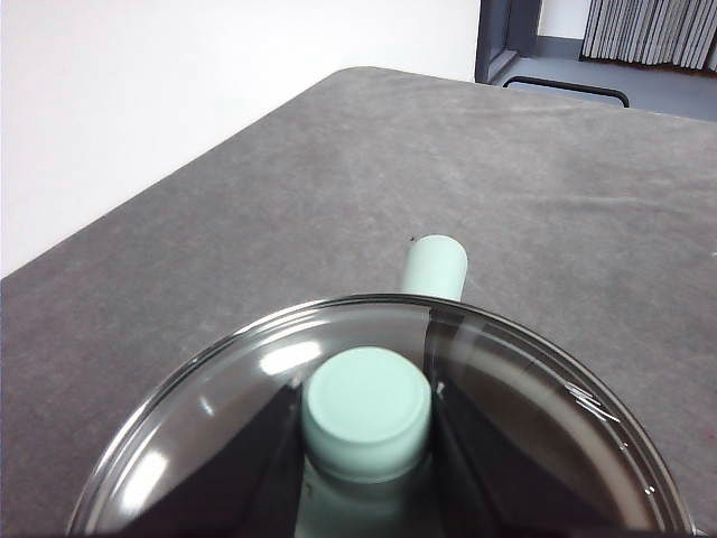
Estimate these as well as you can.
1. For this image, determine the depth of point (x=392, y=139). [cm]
61.5
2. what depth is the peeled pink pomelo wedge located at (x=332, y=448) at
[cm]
no peeled pink pomelo wedge visible
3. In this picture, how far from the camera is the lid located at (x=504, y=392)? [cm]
16.1
